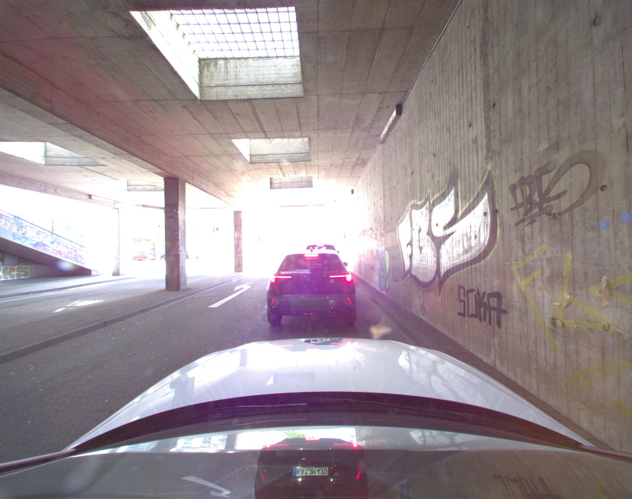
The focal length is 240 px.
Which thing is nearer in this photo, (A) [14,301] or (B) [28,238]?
(A) [14,301]

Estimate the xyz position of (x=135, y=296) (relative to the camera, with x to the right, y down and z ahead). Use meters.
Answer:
(-5.97, 1.53, 7.63)

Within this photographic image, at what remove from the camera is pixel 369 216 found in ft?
31.1

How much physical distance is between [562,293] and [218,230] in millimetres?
51301

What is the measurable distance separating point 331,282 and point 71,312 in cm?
633

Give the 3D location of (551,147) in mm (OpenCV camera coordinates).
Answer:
(2023, -870, 2066)

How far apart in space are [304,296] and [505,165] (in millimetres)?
3410

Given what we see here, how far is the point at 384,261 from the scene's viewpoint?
7.44 m

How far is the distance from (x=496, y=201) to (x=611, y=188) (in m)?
1.05

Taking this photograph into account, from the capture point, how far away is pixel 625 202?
1590mm

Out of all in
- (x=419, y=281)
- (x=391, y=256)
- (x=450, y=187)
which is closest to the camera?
(x=450, y=187)

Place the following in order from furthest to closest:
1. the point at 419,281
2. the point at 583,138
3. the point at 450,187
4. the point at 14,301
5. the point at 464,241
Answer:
the point at 14,301 > the point at 419,281 > the point at 450,187 > the point at 464,241 > the point at 583,138

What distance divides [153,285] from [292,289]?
32.0 ft

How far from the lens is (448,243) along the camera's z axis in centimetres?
376

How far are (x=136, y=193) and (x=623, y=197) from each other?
56.0 ft

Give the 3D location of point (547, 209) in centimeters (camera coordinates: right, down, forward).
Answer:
(205, -34, 214)

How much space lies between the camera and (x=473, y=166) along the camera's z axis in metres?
3.11

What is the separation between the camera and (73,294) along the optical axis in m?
9.13

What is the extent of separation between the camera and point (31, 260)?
13.8m

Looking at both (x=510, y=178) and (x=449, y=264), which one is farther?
(x=449, y=264)

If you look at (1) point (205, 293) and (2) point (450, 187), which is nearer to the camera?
(2) point (450, 187)

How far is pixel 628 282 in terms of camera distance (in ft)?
5.17

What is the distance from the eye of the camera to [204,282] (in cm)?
1068
